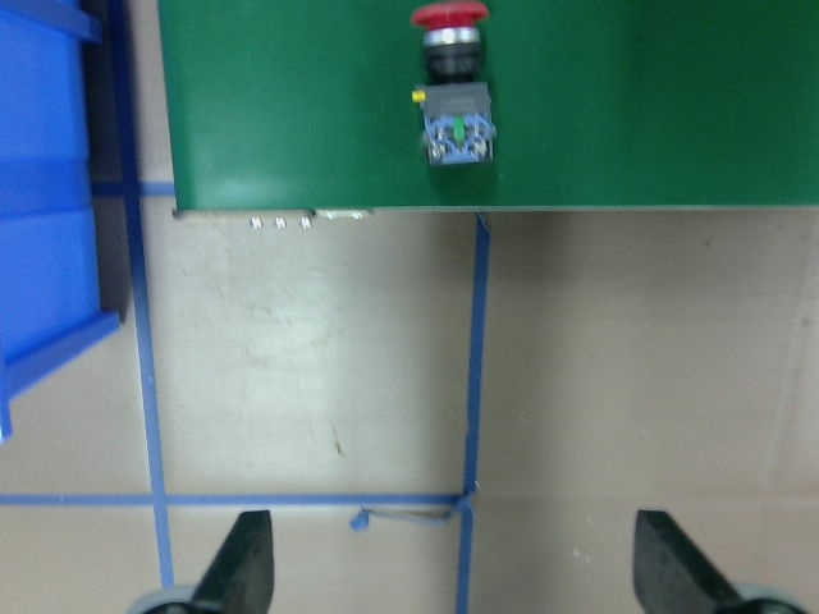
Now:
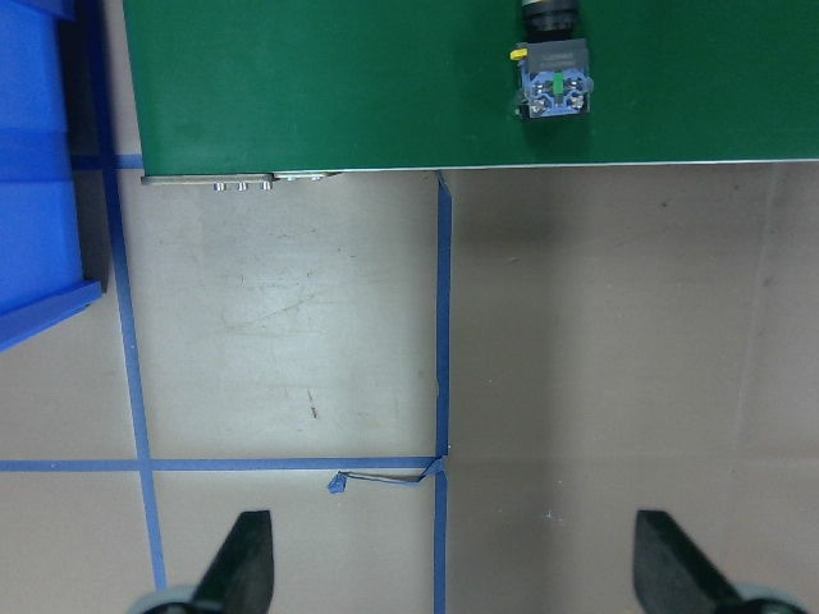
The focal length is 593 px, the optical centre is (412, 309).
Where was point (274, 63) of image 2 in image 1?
[319, 96]
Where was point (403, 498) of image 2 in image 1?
[428, 535]
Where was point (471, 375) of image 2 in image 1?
[502, 412]
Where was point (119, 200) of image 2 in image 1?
[141, 227]
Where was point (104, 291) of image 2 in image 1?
[122, 322]
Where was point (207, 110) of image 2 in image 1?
[247, 144]
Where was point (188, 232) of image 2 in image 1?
[213, 262]
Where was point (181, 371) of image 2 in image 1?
[201, 405]
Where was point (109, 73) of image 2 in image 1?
[133, 95]
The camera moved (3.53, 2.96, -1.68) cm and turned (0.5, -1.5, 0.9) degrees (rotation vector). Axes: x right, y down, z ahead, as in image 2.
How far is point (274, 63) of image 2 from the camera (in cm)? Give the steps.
Match in image 1: (319, 96)
Lens distortion: small
With the camera's turn undone = (319, 96) rotated by (-0.5, 1.5, -0.9) degrees = (332, 104)
Shift in x = 332 − 274 = 58 px
Pixels from centre = 332 − 412 = -80 px
Depth = (focal length × move right − pixels from centre × move ahead) / shift = (593 × 3.53 − (-80) × (-1.68)) / 58 = (2093.29 − 134.4) / 58 = 1958.89 / 58 = 33.8 cm
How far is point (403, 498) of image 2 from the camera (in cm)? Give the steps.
Match in image 1: (428, 535)
Lens distortion: small
With the camera's turn undone = (428, 535) rotated by (-0.5, 1.5, -0.9) degrees = (447, 541)
Shift in x = 447 − 403 = 44 px
Pixels from centre = 447 − 412 = 35 px
Depth = (focal length × move right − pixels from centre × move ahead) / shift = (593 × 3.53 − 35 × (-1.68)) / 44 = (2093.29 − (-58.8)) / 44 = 2152.09 / 44 = 48.9 cm
